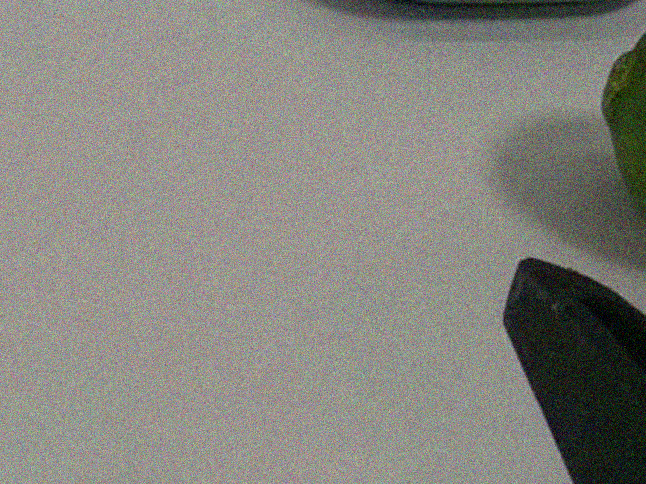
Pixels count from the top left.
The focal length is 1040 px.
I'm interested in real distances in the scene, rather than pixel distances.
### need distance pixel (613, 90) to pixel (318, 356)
0.098 meters.

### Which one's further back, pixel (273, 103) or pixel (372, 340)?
Pixel (273, 103).

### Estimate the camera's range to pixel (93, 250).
0.253 meters.

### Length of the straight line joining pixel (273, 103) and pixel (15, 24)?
0.091 meters.

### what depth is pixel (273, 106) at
0.310 meters.

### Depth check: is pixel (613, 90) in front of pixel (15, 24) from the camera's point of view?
Yes.

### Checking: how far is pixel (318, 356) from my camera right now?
0.237 meters.

